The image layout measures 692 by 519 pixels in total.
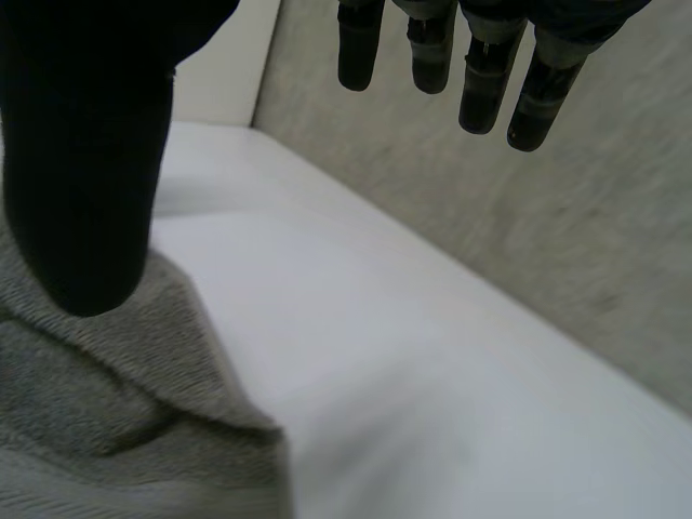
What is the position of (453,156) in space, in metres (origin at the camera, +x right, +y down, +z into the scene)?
(0.179, -0.161, 0.685)

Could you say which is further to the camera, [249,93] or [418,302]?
[249,93]

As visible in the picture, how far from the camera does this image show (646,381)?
1.832 ft

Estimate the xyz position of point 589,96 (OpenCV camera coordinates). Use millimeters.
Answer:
(324, -208, 551)

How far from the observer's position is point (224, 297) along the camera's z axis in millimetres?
418

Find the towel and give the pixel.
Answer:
(96, 410)

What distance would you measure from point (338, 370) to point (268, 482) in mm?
128

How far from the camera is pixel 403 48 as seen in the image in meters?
0.708

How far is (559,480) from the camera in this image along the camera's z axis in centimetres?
36.0

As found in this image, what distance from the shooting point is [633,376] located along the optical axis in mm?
567

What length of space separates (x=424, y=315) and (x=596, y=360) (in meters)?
0.266

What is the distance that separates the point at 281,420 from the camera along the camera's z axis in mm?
321

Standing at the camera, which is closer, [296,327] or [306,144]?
[296,327]

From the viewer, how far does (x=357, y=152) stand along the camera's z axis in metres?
0.805

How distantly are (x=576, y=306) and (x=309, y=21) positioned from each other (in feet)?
2.301

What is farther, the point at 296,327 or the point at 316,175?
the point at 316,175

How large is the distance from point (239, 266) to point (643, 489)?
448 mm

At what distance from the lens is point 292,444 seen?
30.6 cm
